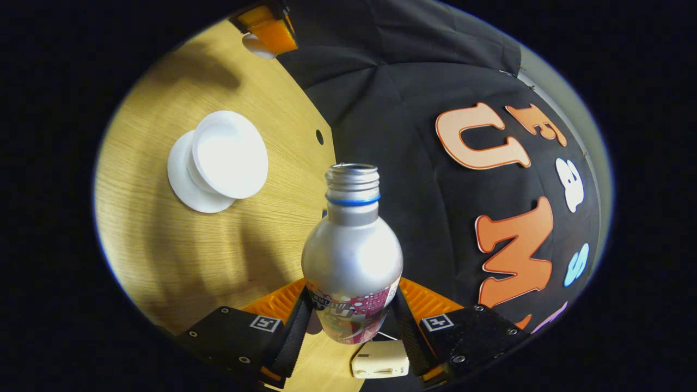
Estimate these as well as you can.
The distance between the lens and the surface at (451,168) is 42.8 cm.
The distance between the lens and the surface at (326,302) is 9.0 cm.
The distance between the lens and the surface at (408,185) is 47.3 cm.
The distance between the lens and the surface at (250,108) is 24.7 cm.
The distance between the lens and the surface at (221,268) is 14.2 cm.
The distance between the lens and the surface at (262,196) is 24.8 cm.
